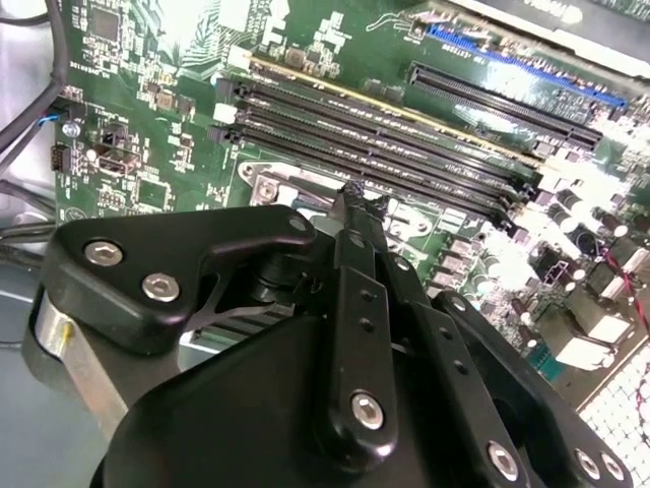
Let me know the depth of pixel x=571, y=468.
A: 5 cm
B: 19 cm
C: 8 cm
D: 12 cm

C

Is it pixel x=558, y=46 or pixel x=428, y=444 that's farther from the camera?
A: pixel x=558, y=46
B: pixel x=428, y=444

A

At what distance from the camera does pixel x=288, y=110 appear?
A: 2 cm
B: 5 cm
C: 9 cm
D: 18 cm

D

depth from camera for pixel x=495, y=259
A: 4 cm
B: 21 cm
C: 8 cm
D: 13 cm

B

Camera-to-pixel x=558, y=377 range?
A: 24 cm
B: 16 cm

A

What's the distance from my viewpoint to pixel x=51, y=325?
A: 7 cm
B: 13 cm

A

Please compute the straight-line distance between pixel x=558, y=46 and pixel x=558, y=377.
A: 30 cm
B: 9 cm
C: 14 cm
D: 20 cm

D

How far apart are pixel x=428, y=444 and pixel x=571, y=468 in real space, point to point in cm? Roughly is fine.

3 cm

